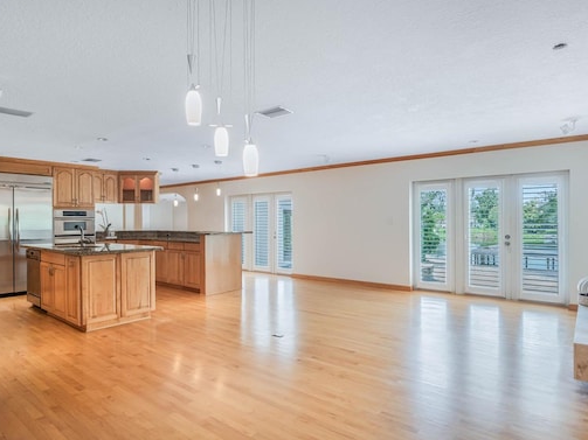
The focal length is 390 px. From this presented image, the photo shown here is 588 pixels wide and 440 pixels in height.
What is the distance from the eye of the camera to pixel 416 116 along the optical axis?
4353 mm

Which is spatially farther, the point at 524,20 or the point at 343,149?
the point at 343,149

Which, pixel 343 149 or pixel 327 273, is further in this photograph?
pixel 327 273

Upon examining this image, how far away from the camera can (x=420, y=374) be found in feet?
10.6

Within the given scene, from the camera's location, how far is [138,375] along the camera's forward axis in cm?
319

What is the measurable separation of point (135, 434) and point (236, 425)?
604 millimetres

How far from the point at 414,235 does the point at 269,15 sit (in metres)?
5.59

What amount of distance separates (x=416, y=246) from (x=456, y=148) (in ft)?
6.07

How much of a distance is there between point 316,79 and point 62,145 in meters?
4.39

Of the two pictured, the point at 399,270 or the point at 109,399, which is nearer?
the point at 109,399

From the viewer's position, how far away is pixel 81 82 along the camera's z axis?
10.6 ft

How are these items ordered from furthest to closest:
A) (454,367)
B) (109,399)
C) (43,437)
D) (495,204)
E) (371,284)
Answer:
(371,284)
(495,204)
(454,367)
(109,399)
(43,437)

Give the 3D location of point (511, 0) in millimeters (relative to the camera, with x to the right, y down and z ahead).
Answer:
(1157, -1170, 2092)

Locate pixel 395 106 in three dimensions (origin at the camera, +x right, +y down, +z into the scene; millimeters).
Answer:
(1037, -1158, 3993)

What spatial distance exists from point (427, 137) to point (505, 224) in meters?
2.00

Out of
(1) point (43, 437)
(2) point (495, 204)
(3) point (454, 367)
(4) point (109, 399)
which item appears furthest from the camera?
(2) point (495, 204)

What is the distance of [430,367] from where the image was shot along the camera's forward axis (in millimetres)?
3370

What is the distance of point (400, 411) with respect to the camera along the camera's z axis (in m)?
2.59

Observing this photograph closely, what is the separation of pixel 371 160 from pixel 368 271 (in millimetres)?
2131

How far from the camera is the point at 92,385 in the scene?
2.99 meters

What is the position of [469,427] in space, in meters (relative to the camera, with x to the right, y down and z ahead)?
(1.07, 1.27, 2.39)

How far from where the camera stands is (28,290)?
5695mm

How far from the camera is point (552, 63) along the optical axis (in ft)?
9.60
